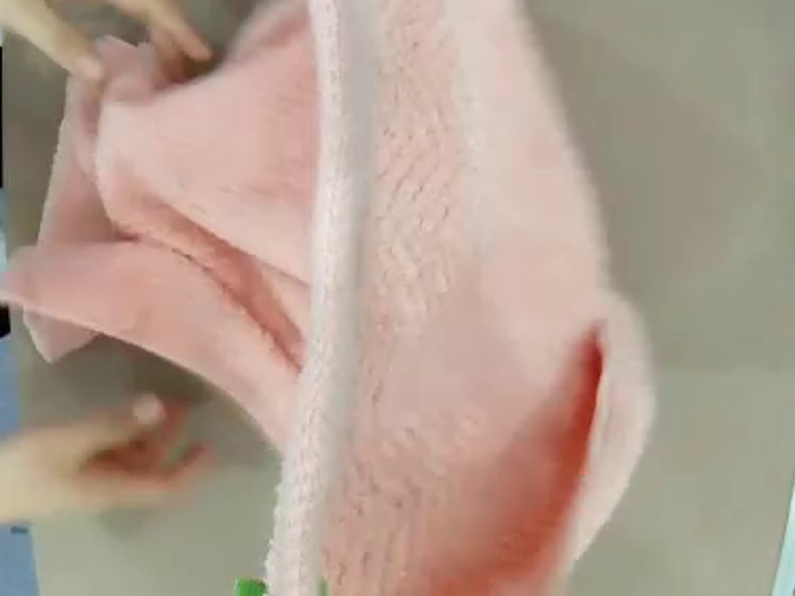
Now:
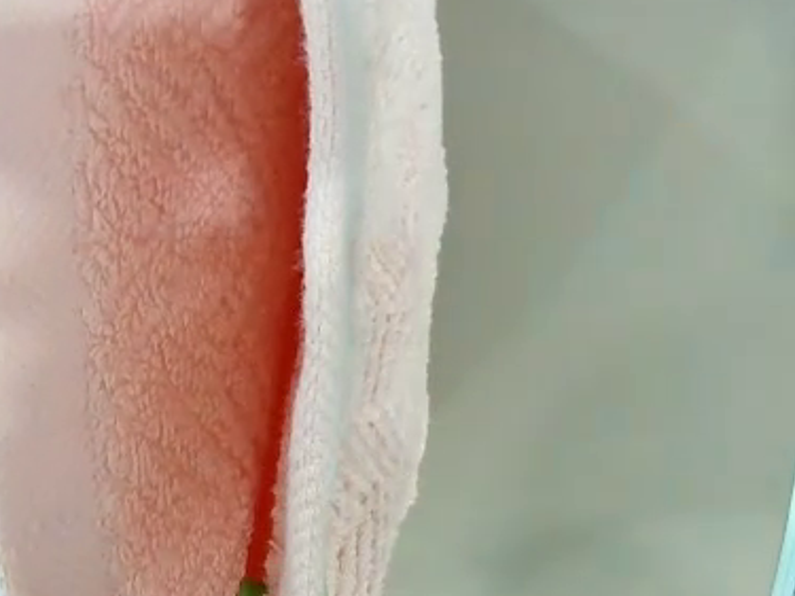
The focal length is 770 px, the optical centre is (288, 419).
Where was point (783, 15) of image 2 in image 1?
[783, 14]
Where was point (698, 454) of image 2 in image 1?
[698, 454]
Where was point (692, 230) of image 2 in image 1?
[691, 229]
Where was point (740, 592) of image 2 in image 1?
[740, 593]
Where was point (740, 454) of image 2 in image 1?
[740, 454]
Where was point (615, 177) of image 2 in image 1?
[615, 176]
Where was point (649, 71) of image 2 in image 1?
[649, 69]
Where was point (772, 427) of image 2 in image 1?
[772, 427]
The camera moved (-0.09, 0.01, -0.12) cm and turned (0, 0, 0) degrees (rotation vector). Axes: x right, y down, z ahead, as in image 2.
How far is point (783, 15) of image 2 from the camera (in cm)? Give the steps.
Same point in image 1: (783, 14)
Lens distortion: too large to triangulate
Depth ≈ 38.2 cm
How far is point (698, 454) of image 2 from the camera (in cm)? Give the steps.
Same point in image 1: (698, 454)
Lens distortion: too large to triangulate
Depth ≈ 47.1 cm
